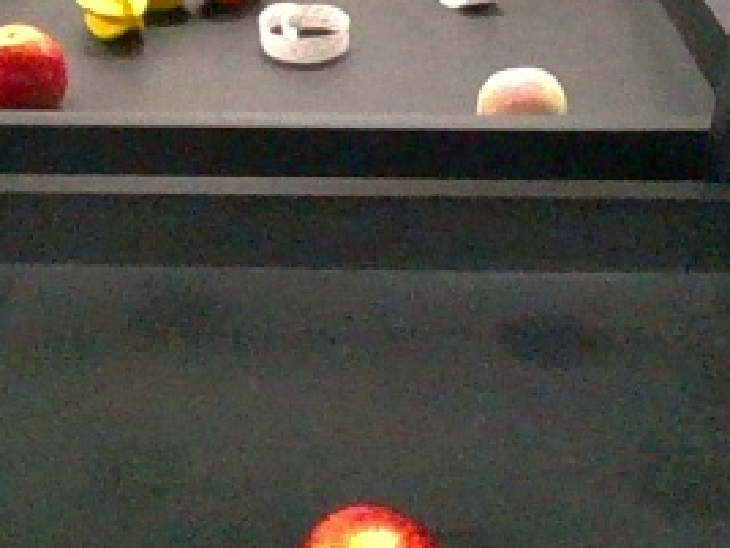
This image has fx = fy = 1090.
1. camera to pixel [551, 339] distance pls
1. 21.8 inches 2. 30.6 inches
2
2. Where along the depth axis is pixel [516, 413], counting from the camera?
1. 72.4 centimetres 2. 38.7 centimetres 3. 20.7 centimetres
1
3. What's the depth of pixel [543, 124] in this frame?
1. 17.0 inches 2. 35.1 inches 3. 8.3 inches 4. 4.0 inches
2
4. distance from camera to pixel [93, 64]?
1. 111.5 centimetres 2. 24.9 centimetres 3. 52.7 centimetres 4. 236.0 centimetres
1
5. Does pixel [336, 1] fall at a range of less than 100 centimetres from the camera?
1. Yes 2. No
2
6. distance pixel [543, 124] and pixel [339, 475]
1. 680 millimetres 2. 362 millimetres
2
